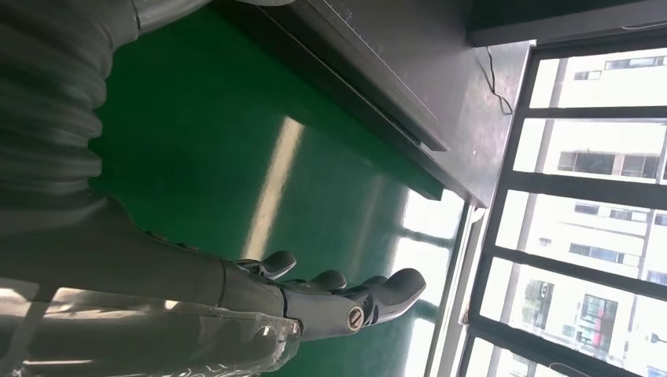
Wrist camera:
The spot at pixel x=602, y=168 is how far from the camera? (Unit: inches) Approx. 66.7 in
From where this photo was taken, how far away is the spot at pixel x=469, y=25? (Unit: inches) Approx. 15.6 in
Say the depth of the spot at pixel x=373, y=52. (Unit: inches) Approx. 11.1 in
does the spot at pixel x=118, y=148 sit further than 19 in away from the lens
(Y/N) N
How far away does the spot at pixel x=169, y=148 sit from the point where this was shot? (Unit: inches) Approx. 10.0 in
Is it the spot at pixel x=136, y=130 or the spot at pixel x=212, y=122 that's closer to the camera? The spot at pixel x=136, y=130
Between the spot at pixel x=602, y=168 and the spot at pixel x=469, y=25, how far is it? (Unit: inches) Approx. 69.8 in
